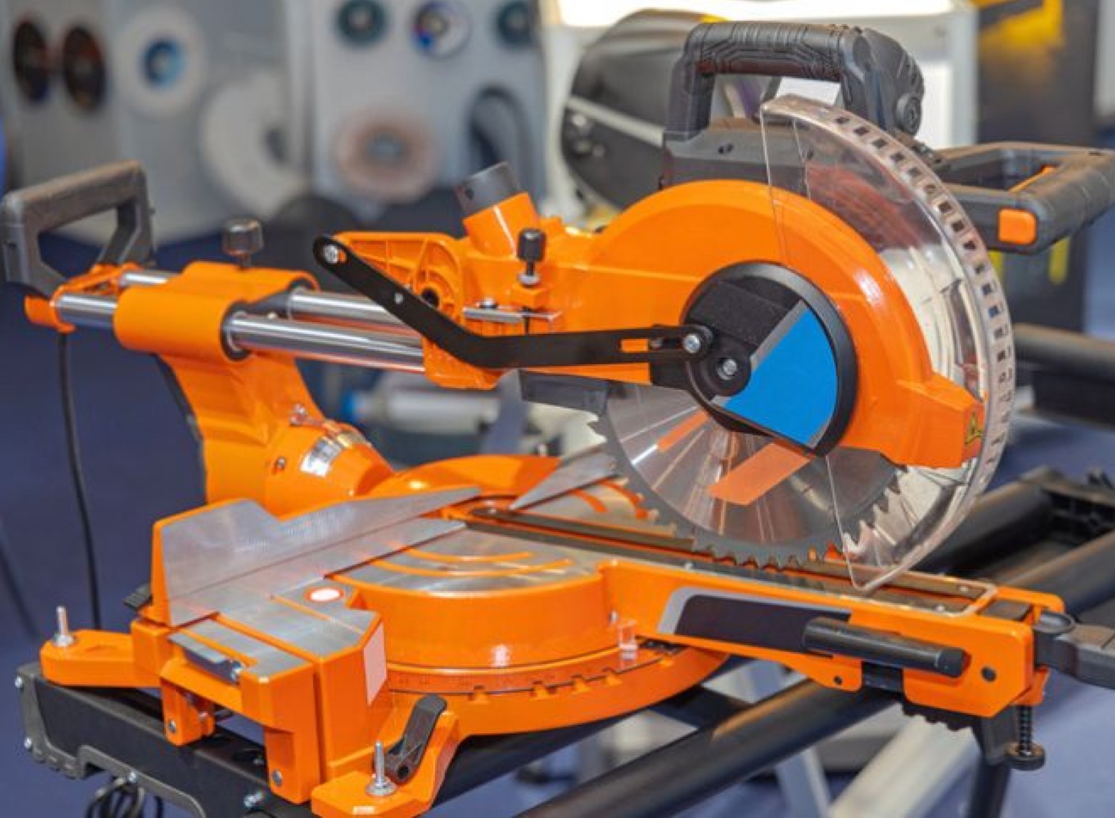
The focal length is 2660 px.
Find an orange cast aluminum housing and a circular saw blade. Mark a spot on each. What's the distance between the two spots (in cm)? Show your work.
Orange cast aluminum housing: pixel (668, 279), depth ≈ 170.1 cm
Circular saw blade: pixel (845, 479), depth ≈ 168.2 cm
Difference across the image ≈ 16.9 cm
Depth difference = 170.1 − 168.2 = 1.9 cm
Distance = √(difference across the image² + depth difference²) = √(16.9² + 1.9²) = 17.0 cm
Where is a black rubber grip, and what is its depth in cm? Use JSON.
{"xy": [800, 58], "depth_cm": 166.5}
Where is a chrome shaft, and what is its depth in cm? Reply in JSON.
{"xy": [287, 334], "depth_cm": 185.7}
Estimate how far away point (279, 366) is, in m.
1.94
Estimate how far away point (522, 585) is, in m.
1.75
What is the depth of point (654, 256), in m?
1.71
